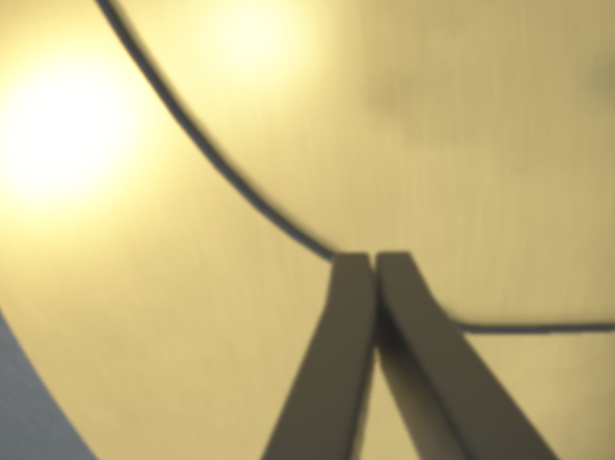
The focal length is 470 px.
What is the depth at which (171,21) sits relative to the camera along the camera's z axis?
0.191 metres

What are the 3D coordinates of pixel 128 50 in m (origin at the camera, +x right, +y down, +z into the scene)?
(-0.083, -0.082, 0.193)

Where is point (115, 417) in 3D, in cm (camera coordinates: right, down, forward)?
(-15.7, 15.2, 33.6)

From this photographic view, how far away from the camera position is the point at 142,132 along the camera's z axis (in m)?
0.218

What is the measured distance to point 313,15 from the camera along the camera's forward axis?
18.6 centimetres

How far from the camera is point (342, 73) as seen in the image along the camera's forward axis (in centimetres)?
19.8

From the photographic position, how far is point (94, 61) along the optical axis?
20.2 cm

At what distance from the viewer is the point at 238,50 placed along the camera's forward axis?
0.644ft

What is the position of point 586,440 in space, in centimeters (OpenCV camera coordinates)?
(23.6, 18.2, 31.8)

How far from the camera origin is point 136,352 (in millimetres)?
294

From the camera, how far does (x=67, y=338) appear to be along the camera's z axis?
296mm

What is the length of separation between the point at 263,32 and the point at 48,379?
1.020 ft

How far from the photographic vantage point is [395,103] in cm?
20.3
